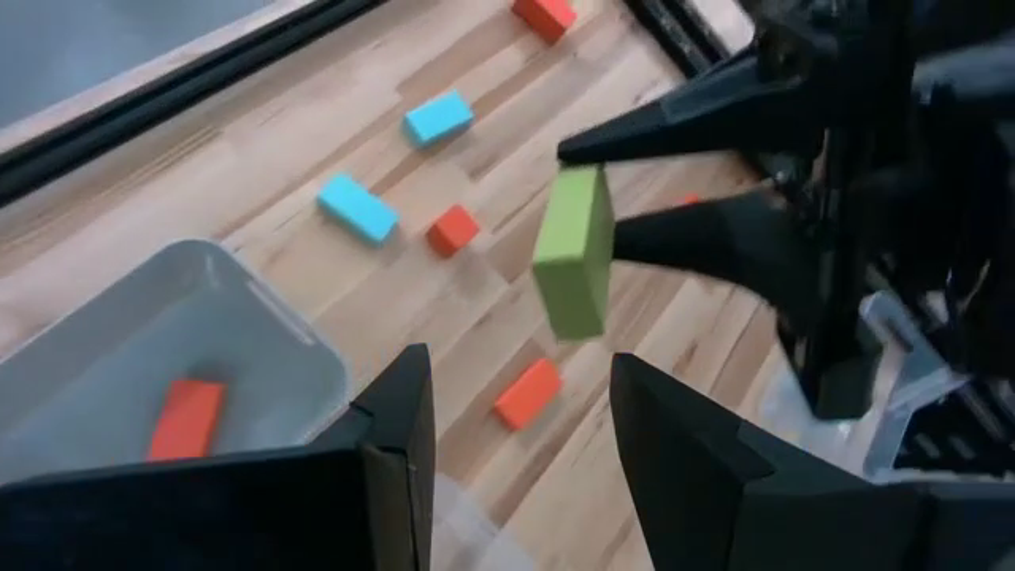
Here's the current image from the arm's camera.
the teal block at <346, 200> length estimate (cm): 6.3
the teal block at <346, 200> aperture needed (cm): 3.1
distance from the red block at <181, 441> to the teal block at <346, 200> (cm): 20.4
